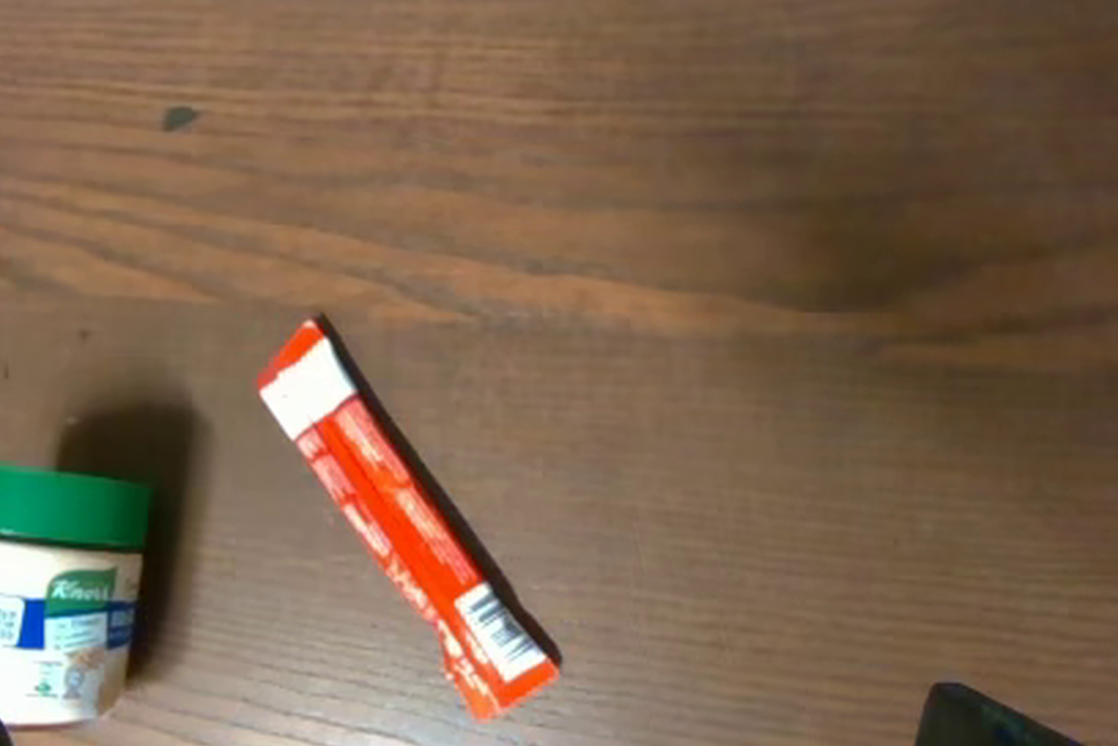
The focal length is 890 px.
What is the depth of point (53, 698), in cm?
28.5
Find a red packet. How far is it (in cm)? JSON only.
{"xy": [500, 670], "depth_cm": 30.1}
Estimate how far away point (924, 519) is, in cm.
28.8
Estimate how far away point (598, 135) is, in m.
0.33
